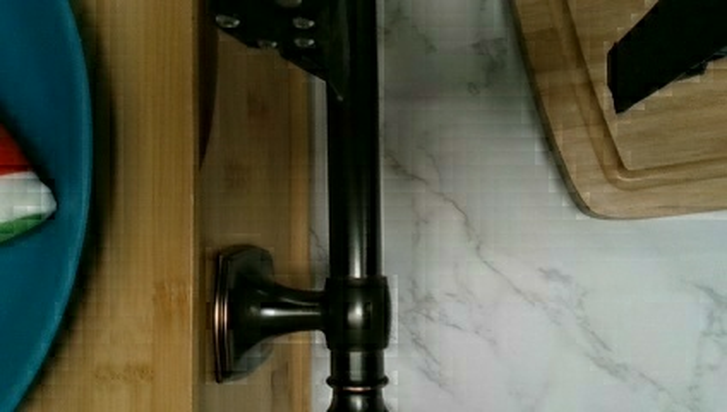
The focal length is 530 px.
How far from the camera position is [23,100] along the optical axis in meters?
0.18

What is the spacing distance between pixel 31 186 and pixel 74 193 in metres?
0.01

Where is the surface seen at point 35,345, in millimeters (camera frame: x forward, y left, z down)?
(159, 101, 44)

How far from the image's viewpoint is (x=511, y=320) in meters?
0.28

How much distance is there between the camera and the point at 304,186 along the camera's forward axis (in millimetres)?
292

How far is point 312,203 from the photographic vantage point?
1.005ft

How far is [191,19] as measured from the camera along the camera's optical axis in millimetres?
176

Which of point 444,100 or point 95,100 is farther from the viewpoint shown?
point 444,100

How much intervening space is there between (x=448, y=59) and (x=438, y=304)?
0.447 feet

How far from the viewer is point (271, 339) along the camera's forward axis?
22.1 cm

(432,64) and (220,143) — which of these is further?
(432,64)

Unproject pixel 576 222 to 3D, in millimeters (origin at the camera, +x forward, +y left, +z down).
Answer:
(277, -107, 11)

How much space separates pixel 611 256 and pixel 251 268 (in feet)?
0.59

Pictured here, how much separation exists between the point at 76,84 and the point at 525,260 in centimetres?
22.0

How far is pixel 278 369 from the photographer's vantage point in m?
0.26

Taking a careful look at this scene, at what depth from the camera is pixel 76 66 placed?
0.515 feet

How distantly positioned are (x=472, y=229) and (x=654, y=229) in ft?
0.29

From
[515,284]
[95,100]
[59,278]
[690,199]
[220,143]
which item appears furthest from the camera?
[515,284]

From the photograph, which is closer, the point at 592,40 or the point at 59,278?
the point at 59,278

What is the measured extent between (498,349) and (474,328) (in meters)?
0.02

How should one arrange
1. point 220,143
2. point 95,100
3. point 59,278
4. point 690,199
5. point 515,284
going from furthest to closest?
point 515,284 > point 690,199 > point 220,143 > point 95,100 > point 59,278

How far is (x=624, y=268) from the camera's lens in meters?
0.27

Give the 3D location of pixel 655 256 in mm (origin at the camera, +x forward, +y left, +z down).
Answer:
(268, -143, 28)
